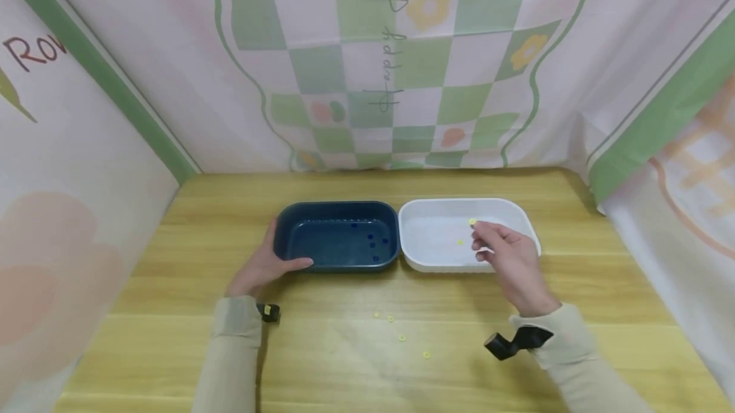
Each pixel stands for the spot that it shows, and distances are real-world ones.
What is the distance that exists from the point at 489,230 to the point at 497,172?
1.242 feet

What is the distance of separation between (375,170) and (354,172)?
0.058m

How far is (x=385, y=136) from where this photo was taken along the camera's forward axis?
1.975ft

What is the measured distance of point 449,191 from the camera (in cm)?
70.6

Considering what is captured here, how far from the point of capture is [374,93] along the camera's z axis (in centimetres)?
51.2

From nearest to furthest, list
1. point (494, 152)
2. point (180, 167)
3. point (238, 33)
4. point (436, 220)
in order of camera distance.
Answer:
point (238, 33) < point (436, 220) < point (494, 152) < point (180, 167)

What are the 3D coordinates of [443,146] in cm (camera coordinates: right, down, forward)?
(16.4, -14.5, 62.6)

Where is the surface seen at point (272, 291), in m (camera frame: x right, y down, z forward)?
(-0.186, 0.184, 0.553)

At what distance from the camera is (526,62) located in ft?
1.576

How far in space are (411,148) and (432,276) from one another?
323 millimetres

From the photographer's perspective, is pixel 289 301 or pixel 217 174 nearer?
pixel 289 301

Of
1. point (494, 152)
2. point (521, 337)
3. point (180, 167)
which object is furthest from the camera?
point (180, 167)

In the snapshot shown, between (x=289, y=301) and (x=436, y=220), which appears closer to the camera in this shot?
(x=289, y=301)

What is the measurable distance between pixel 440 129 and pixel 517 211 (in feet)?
0.775

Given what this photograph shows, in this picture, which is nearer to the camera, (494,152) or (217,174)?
(494,152)

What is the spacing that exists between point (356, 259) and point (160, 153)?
22.18 inches

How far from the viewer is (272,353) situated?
1.571 feet

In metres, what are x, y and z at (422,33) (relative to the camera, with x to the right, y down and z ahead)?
(0.080, -0.281, 0.420)

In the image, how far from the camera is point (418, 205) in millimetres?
589

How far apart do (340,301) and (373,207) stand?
22.9 cm

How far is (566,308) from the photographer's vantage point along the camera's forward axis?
0.359 m

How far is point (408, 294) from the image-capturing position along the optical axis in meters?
0.542

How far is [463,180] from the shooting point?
2.406 ft
